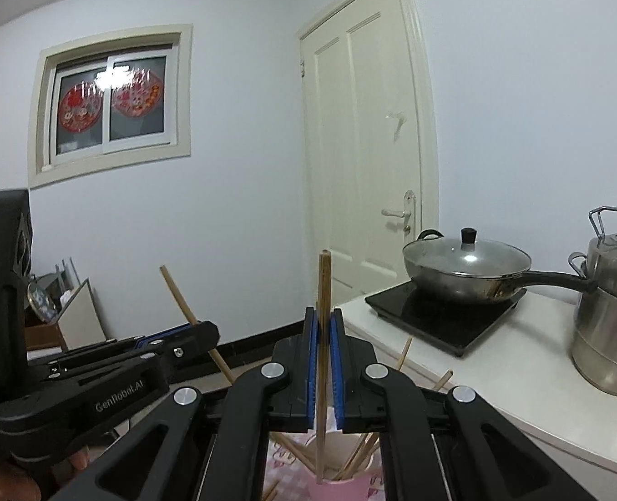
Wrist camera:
1. Say the depth of the point at (255, 171). Reply in plain English.
The point at (255, 171) lies at roughly 157.5 cm from the camera.
2. What distance is the black cooktop from the camera at? Reply in plain English.
The black cooktop lies at roughly 52.7 cm from the camera.
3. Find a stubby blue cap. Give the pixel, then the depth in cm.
This photo doesn't show any stubby blue cap.
4. Find a lidded wok. Give the pixel, then the depth in cm.
(466, 268), 49.6 cm
